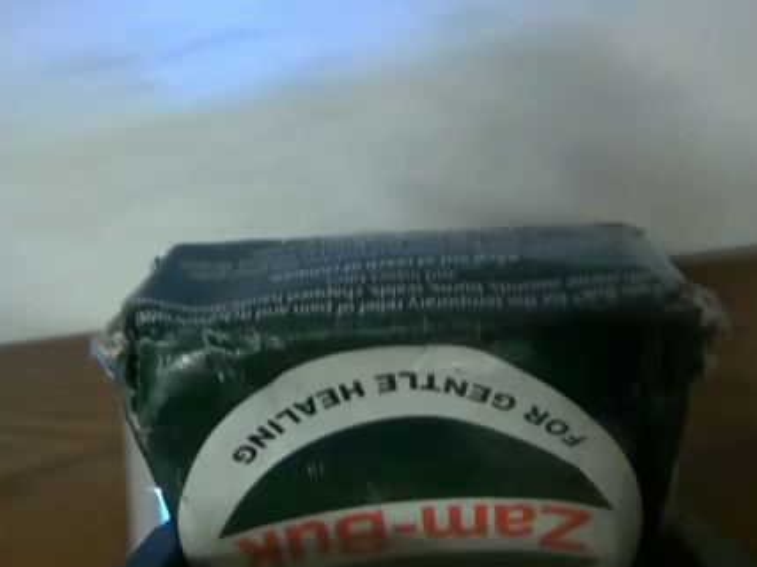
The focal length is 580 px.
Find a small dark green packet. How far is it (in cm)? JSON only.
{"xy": [406, 390], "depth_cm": 6.2}
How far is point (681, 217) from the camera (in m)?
0.228
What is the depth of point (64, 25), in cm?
17.2
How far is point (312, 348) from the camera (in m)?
0.061
